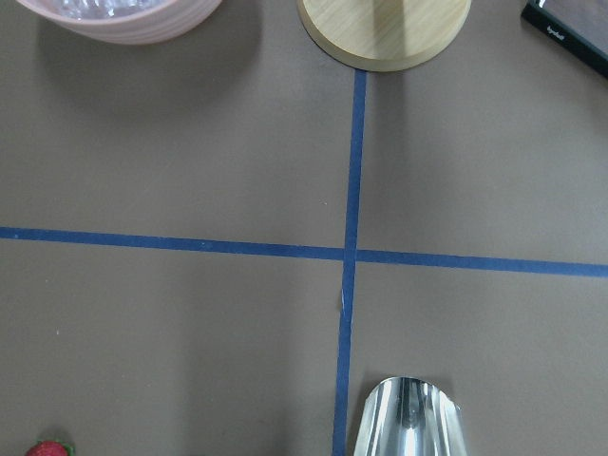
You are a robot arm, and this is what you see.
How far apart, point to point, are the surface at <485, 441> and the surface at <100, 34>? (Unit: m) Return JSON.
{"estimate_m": 0.428}
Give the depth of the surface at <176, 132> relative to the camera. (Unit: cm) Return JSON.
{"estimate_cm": 38.4}
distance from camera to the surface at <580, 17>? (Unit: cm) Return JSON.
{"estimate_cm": 36.1}
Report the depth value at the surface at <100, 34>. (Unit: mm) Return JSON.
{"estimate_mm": 322}
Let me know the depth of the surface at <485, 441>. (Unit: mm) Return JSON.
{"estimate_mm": 346}
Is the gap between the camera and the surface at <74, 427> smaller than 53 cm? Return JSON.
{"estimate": true}
